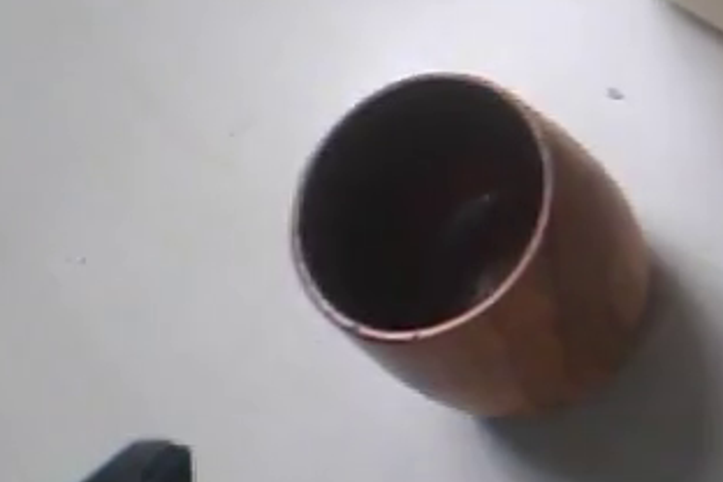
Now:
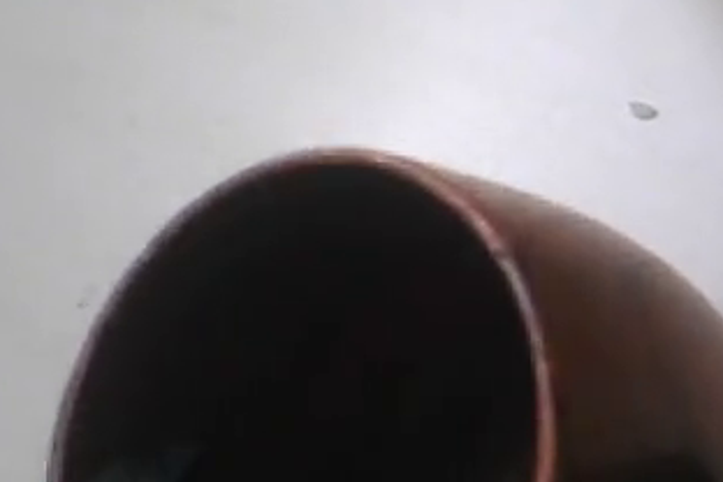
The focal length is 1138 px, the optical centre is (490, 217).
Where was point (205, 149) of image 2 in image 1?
[333, 52]
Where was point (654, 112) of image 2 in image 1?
[622, 96]
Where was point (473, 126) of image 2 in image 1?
[512, 79]
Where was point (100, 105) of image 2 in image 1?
[264, 5]
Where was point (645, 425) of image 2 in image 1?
[566, 234]
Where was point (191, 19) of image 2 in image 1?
out of view
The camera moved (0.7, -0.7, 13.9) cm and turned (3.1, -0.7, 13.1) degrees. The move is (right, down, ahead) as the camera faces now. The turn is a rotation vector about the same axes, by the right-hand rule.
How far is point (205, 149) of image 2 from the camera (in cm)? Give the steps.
Match in image 1: (333, 52)
Lens distortion: small
With the camera's turn undone = (333, 52) rotated by (-3.1, 0.7, -13.1) degrees = (322, 152)
Parallax in x = 322 − 205 = 117 px
Pixels from centre = 322 − 490 = -168 px
Depth = (focal length × move right − pixels from centre × move ahead) / parallax = (1138 × 0.7 − (-168) × 13.9) / 117 = (796.6 − (-2335.2)) / 117 = 3131.8 / 117 = 26.8 cm
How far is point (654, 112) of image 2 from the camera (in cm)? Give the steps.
Match in image 1: (622, 96)
Lens distortion: small
With the camera's turn undone = (622, 96) rotated by (-3.1, 0.7, -13.1) degrees = (612, 129)
Parallax in x = 612 − 654 = -42 px
Pixels from centre = 612 − 490 = 122 px
Depth = (focal length × move right − pixels from centre × move ahead) / parallax = (1138 × 0.7 − 122 × 13.9) / (-42) = (796.6 − 1695.8) / (-42) = -899.2 / (-42) = 21.4 cm
